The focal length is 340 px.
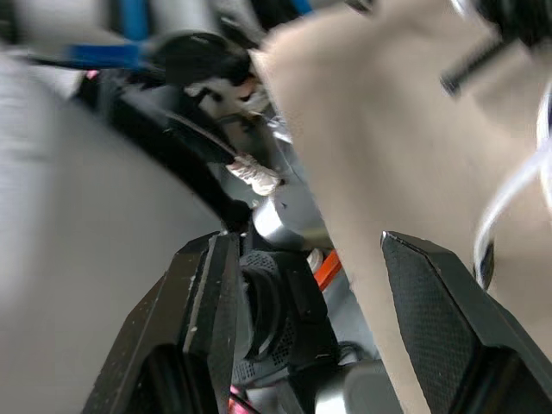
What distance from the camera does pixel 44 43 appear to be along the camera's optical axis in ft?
0.642

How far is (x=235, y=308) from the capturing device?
0.082 meters

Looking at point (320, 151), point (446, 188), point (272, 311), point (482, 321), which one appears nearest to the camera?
point (482, 321)

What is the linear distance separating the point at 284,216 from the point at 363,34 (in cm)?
24.6

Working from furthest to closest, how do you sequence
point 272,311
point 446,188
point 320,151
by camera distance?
point 272,311
point 320,151
point 446,188

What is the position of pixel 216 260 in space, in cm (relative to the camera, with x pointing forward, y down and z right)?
(7.6, 1.1, -1.4)

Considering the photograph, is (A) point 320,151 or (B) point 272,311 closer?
(A) point 320,151

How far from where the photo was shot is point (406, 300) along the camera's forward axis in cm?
8.9

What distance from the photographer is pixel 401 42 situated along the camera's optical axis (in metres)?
0.254

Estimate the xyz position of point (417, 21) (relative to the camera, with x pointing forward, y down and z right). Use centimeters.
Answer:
(25.3, -14.3, 10.6)

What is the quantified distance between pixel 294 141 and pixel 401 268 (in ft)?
0.670

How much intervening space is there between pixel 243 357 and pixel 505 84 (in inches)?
12.79

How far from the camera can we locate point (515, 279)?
0.165 meters

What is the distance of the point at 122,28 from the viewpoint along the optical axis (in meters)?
0.220

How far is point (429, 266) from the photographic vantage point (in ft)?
0.242

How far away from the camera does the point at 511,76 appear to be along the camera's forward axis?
19.9 cm

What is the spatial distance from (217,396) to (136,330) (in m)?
0.020

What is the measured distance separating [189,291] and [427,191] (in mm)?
179

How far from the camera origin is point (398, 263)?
9.4cm

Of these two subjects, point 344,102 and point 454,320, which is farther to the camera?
point 344,102

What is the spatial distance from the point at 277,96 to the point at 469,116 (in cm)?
16.8

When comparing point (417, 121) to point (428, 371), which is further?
point (417, 121)

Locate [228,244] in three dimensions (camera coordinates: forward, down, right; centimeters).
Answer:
(8.2, 0.9, -1.2)
